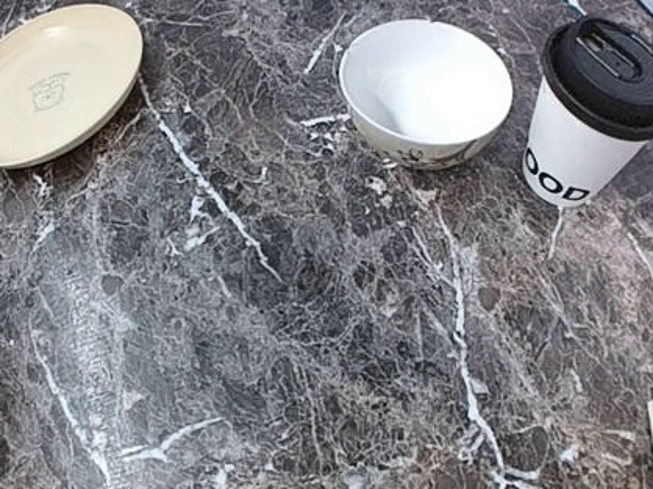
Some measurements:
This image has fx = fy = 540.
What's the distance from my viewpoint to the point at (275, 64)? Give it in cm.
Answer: 43.9 cm
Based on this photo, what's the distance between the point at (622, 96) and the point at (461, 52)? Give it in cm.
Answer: 13.6 cm
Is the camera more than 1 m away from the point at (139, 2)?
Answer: no
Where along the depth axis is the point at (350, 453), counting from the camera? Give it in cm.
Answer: 30.1 cm
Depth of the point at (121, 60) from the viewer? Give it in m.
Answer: 0.432 m
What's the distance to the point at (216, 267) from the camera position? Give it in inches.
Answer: 14.0 in
